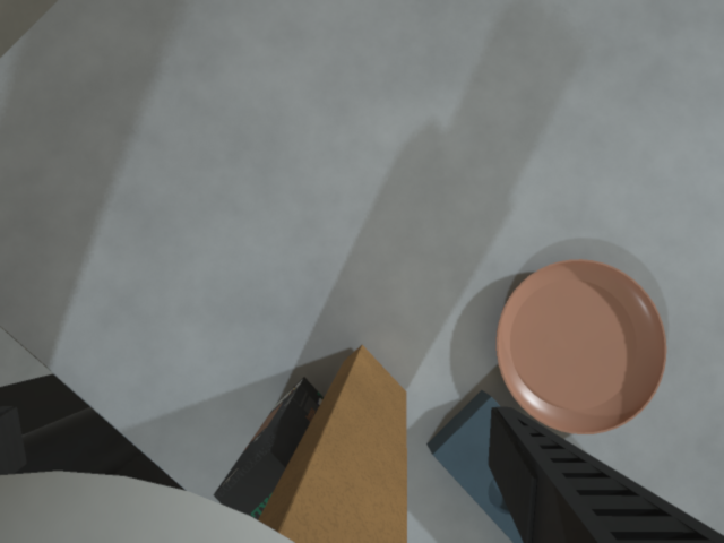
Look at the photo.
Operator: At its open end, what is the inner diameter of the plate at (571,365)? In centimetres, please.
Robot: Approx. 14 cm.
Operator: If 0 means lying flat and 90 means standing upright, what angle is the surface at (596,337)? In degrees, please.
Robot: Approx. 0 deg.
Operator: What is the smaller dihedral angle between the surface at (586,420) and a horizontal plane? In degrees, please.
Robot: Approx. 33 deg.
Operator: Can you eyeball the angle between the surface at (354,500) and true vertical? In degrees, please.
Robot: Approx. 11 deg.
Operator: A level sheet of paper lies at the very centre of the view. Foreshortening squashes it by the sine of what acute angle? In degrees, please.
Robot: Approx. 85 deg.
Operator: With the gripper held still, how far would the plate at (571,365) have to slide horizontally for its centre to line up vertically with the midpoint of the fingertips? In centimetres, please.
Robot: Approx. 22 cm.
